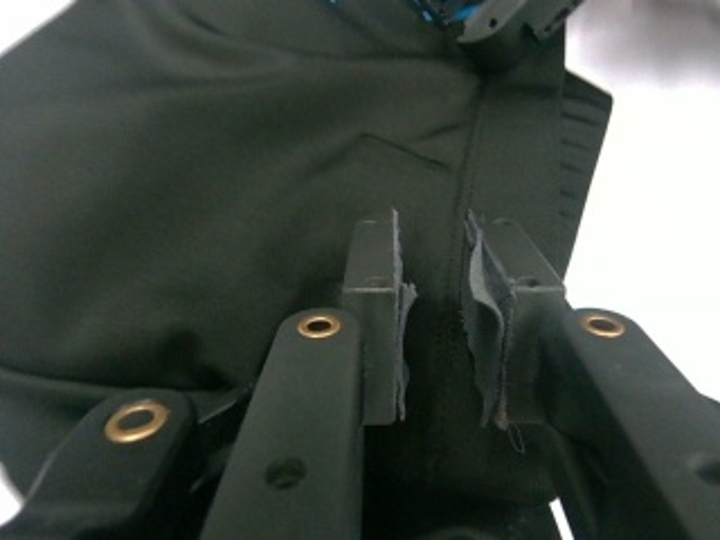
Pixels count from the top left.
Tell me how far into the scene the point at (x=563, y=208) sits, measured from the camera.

Close to 6.6 inches.

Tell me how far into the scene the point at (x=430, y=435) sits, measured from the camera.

Close to 4.2 inches.

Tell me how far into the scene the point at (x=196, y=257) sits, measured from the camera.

Close to 6.0 inches.

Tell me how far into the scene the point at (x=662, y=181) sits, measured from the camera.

Close to 7.2 inches.

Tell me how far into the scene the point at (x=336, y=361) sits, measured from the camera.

Close to 2.7 inches.

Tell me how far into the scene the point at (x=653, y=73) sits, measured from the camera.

Close to 8.3 inches.

